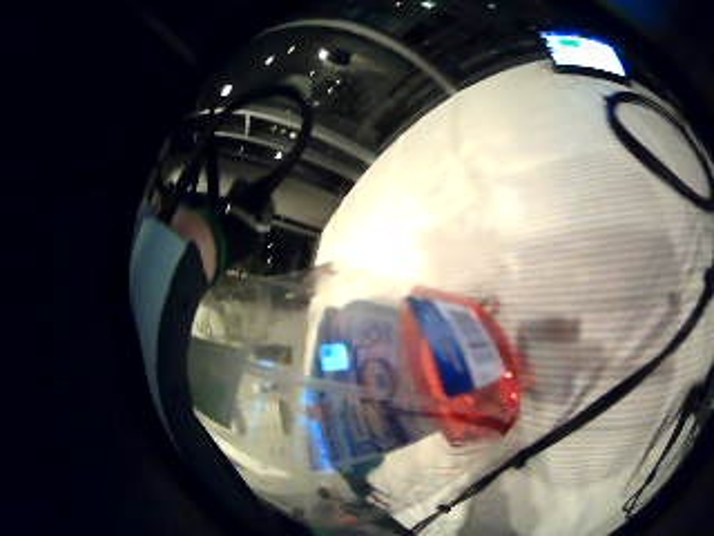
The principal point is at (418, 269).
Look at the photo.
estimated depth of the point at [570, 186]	115 mm
